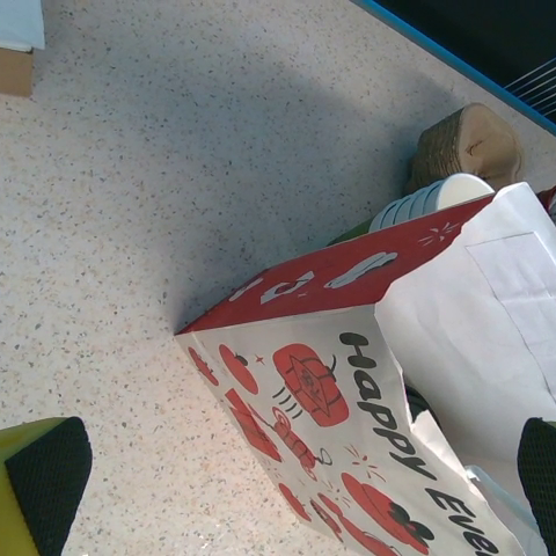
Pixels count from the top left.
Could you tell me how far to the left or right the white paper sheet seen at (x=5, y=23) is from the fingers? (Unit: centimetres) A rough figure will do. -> Left by 20 cm.
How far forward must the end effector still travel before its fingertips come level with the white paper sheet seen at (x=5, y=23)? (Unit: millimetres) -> 262 mm.
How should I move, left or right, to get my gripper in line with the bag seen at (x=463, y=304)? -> Right.
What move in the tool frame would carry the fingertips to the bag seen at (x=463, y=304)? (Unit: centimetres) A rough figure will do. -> Right by 10 cm, down by 7 cm, forward by 18 cm.
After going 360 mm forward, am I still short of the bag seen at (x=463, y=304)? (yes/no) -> No.
